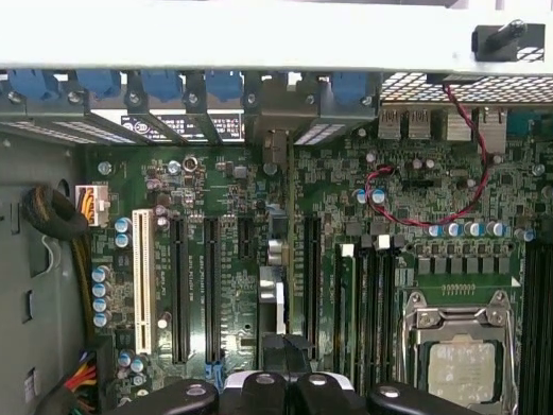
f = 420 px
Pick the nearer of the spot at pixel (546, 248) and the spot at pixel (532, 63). Should be the spot at pixel (532, 63).
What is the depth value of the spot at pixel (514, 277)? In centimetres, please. Approximately 27.1 cm.
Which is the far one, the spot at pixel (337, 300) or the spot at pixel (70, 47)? Probably the spot at pixel (337, 300).
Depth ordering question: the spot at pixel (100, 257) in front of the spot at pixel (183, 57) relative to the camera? nope
